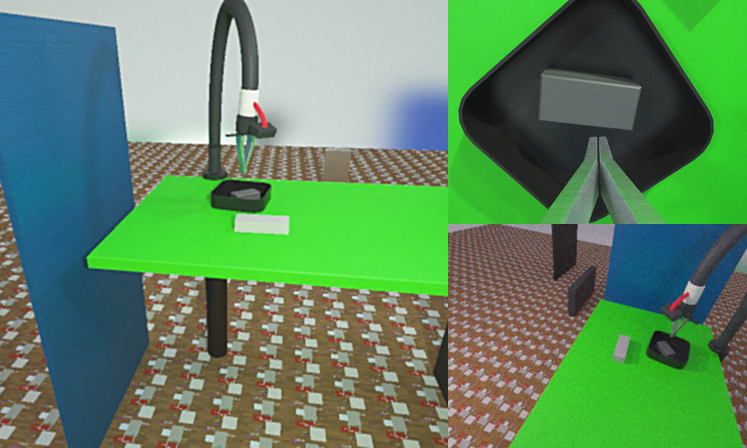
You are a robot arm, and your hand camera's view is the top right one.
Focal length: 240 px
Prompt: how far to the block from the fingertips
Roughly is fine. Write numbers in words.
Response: fifty-eight millimetres

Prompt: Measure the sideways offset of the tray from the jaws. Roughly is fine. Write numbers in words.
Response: left: thirty-four millimetres

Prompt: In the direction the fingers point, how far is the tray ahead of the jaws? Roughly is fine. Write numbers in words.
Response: eighty-eight millimetres

